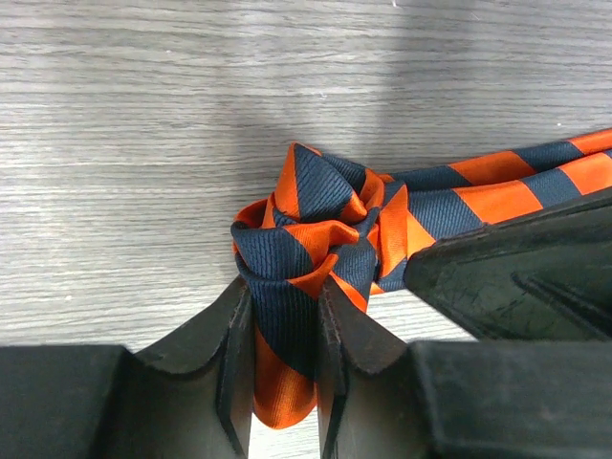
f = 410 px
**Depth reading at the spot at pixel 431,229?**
0.172 m

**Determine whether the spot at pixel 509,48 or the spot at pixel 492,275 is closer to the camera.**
the spot at pixel 492,275

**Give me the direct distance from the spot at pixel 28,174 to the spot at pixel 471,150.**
0.178 m

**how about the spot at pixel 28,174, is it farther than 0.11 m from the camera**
yes

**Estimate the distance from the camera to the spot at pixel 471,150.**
0.185 m

